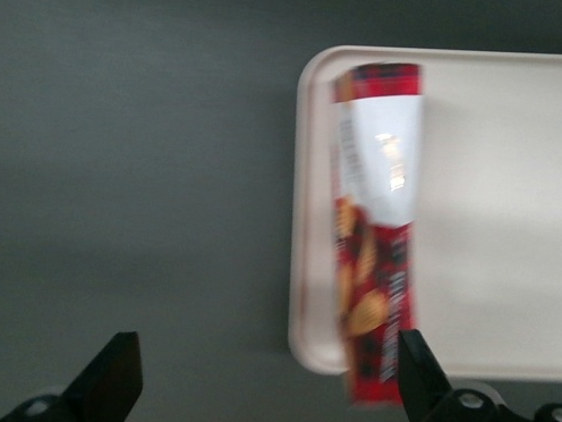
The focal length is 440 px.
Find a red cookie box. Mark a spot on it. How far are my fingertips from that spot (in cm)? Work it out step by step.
Where the fingertips would meet: pixel (265, 335), depth: about 16.3 cm
Red cookie box: pixel (376, 228), depth: about 28.2 cm
Forward = object depth - fingertip depth = 28.2 - 16.3 = 11.9 cm
Right of the fingertips: about 6.3 cm
Down from the fingertips: about -3.0 cm
Total distance = sqrt(forward^2 + right^2 + down^2) = sqrt(11.9^2 + 6.3^2 + (-3.0)^2) = 13.8 cm
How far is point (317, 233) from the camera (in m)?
0.36
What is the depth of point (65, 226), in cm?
35.8
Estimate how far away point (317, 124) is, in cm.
34.5
